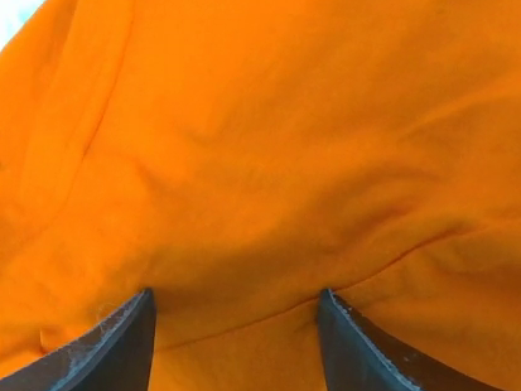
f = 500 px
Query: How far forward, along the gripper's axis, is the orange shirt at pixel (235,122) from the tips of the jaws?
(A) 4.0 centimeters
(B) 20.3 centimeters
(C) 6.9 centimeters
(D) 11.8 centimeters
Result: A
